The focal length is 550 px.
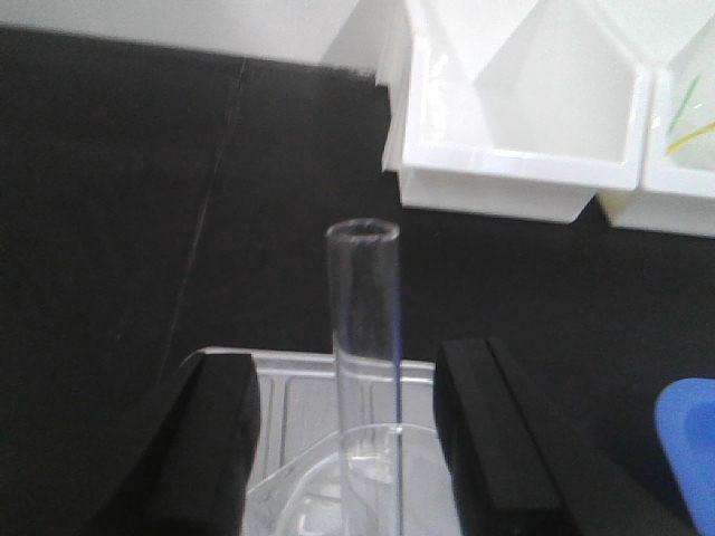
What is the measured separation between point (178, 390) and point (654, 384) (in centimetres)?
30.4

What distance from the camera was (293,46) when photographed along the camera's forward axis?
1.738ft

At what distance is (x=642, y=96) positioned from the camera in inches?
14.01

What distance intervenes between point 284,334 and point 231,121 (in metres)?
0.219

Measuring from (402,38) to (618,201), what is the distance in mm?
198

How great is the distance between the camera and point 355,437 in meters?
0.150

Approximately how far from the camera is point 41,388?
0.264 meters

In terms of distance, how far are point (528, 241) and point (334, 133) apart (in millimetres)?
179

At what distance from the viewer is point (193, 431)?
84 mm

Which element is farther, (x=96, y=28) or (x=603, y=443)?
(x=96, y=28)

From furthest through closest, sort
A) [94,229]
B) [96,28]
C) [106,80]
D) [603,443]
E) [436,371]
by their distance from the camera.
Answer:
[96,28], [106,80], [94,229], [603,443], [436,371]

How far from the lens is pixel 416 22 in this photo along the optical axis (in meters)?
0.357

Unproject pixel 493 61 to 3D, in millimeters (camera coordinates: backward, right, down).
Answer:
(-526, 139, -175)

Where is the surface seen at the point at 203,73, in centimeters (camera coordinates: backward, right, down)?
(-49.9, -13.0, -15.6)

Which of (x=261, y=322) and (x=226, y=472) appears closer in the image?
(x=226, y=472)

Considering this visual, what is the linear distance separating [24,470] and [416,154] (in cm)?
26.0

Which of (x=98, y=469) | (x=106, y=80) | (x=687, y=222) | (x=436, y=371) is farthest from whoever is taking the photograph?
(x=106, y=80)

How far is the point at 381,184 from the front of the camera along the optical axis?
415 mm

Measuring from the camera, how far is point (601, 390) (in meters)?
0.305

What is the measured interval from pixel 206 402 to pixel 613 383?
28.3cm

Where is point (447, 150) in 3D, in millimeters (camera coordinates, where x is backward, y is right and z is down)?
(-345, 63, -60)

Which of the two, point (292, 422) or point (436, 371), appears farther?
point (292, 422)

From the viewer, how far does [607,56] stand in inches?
15.16
